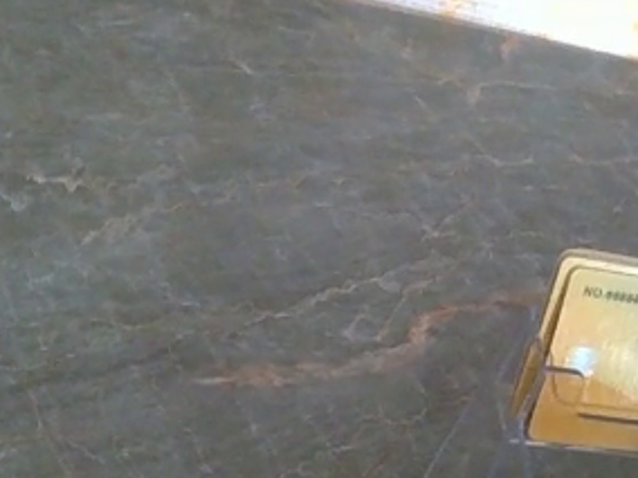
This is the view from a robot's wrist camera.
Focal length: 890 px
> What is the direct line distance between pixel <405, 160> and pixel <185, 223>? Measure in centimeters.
13.1 centimeters
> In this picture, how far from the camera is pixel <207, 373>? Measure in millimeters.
333 millimeters
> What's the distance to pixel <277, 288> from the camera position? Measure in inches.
14.7 inches
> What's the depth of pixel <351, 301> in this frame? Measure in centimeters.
37.8 centimeters
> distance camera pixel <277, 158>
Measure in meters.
0.437 meters
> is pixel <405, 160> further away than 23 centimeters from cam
yep
